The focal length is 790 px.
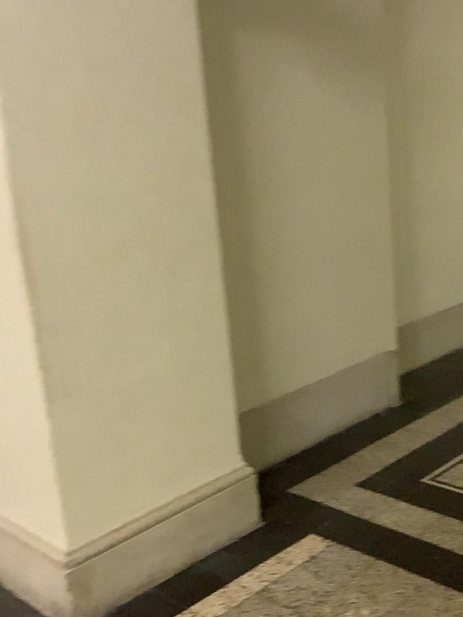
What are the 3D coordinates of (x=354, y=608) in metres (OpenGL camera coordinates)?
(0.39, -0.95, -2.47)

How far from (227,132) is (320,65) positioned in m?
0.65

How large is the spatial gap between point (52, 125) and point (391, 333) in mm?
2420

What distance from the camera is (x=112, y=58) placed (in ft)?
8.10

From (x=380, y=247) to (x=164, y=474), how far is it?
5.82ft

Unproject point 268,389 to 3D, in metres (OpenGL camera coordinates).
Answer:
(0.17, -0.37, -3.56)

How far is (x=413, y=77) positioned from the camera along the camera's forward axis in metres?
4.51

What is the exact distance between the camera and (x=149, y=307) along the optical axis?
2.66 metres

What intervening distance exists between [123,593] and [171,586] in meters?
0.16

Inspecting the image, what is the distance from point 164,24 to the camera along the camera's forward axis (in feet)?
8.46

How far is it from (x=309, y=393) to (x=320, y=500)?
0.66 m

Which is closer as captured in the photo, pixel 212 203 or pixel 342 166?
pixel 212 203

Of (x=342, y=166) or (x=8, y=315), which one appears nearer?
(x=8, y=315)

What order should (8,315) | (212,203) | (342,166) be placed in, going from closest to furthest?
(8,315)
(212,203)
(342,166)

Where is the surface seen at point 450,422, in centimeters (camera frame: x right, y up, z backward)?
(108, -56, -384)

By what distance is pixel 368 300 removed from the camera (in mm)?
3978

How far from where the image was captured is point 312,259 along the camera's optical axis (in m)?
3.69

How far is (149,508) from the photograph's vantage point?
8.96 ft

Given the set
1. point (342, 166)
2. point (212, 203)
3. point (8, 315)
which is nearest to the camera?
point (8, 315)

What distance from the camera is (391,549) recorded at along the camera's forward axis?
2.77 meters

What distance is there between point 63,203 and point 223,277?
1049 mm

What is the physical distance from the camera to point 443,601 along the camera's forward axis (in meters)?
2.45
